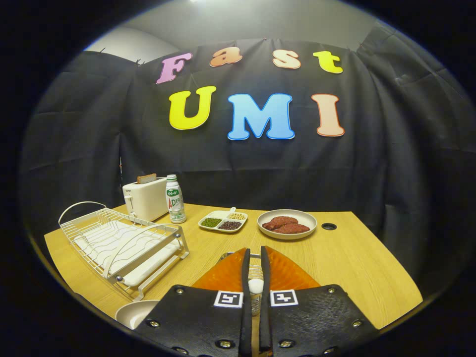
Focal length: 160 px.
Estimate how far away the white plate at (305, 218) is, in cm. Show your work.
Physical size ~ 19.7 cm
Opposite edges: (258, 224), (317, 224)
Size in pixels = 317 - 258 = 59 px
Depth = focal length * physical size / size in pixels = 160 * 19.7 / 59 = 53.4 cm
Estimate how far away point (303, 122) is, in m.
0.778
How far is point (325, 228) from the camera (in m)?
0.502
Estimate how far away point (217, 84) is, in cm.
75.0
